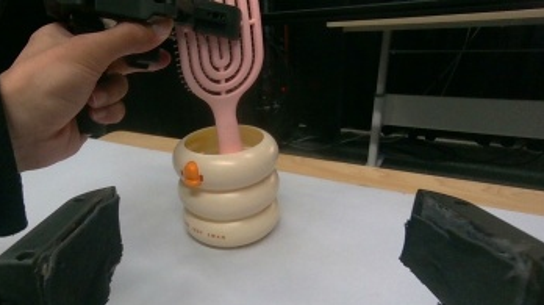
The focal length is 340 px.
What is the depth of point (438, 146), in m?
1.916
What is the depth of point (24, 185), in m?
0.508
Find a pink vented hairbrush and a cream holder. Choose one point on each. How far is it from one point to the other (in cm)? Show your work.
Pink vented hairbrush: at (219, 60), depth ≈ 28.6 cm
Cream holder: at (229, 182), depth ≈ 29.7 cm
Gap across the image ≈ 10.3 cm
Depth gap = 29.7 − 28.6 = 1.1 cm
Distance = √(gap across the image² + depth gap²) = √(10.3² + 1.1²) = 10.4 cm
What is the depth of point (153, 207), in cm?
41.9
